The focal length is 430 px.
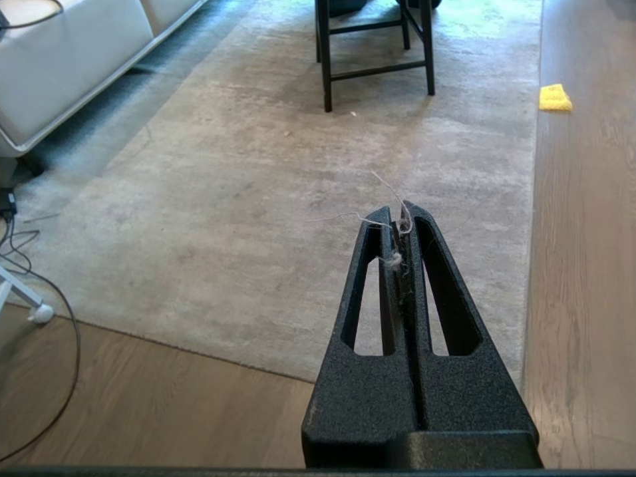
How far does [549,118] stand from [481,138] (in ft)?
0.876

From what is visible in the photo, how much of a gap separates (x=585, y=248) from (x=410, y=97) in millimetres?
851

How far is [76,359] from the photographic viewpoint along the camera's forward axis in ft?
3.637

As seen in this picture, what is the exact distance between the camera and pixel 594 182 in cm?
122.3

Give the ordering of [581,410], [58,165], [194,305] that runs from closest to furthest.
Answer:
[581,410], [194,305], [58,165]

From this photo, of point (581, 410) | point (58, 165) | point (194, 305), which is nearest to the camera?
point (581, 410)

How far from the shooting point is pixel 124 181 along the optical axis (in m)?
1.525

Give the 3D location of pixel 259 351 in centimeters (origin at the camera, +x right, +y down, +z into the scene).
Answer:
(-13.8, 27.2, 104.5)

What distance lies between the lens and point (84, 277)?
4.192 ft

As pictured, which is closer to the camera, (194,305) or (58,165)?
(194,305)

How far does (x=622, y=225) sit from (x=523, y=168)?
32.7 cm

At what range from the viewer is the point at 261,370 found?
101.7 centimetres

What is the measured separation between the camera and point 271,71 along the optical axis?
73.34 inches

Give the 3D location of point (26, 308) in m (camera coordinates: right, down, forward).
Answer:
(-0.786, 0.190, 1.235)

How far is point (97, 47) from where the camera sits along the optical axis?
160.7 cm

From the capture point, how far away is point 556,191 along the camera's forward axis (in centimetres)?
122.2

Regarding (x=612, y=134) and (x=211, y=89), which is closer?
(x=612, y=134)

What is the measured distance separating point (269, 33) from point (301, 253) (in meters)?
1.355

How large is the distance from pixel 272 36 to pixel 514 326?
1.721 metres

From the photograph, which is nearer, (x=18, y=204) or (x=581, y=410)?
(x=581, y=410)

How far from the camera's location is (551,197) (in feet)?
3.970

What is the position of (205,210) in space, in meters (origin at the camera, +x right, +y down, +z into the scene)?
(-0.344, -0.085, 1.381)

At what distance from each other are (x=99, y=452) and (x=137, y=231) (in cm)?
63.2
